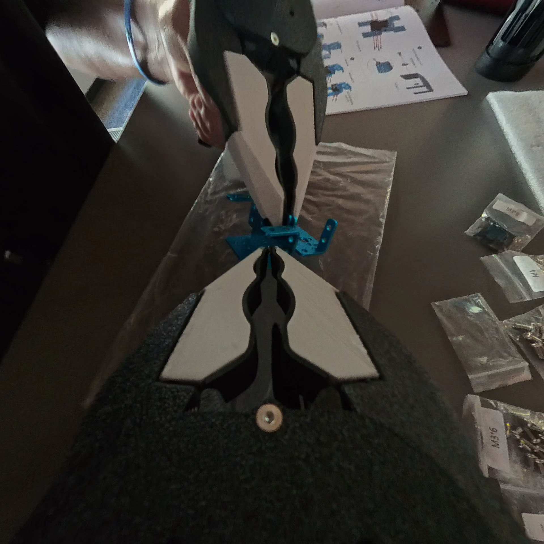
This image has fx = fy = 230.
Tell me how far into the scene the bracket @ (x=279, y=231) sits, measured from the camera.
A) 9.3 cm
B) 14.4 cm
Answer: B
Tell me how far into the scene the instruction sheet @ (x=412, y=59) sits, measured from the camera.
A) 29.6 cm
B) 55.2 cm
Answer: A
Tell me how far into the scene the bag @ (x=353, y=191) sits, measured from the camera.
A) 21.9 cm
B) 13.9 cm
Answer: A
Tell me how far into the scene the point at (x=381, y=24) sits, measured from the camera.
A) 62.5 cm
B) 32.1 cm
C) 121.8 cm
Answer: B
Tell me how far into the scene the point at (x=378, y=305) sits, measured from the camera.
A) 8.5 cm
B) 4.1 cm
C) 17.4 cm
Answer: C
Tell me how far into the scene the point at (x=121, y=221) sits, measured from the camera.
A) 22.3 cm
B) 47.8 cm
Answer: A
